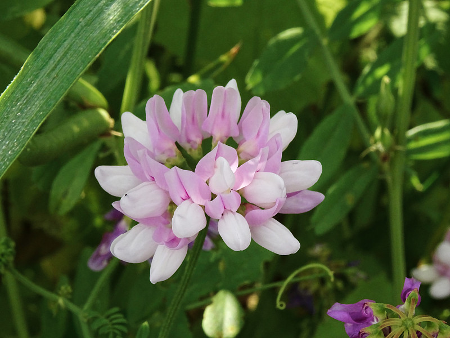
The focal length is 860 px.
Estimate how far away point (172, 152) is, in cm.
12.8
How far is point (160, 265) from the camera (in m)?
0.120
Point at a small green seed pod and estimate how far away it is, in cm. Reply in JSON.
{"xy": [66, 136], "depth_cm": 15.2}
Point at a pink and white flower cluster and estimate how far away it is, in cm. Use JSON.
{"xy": [211, 178], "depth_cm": 11.9}
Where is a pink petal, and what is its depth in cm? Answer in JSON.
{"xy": [223, 114], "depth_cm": 12.6}
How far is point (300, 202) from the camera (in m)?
0.125
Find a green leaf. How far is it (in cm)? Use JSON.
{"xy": [329, 142], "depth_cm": 16.8}
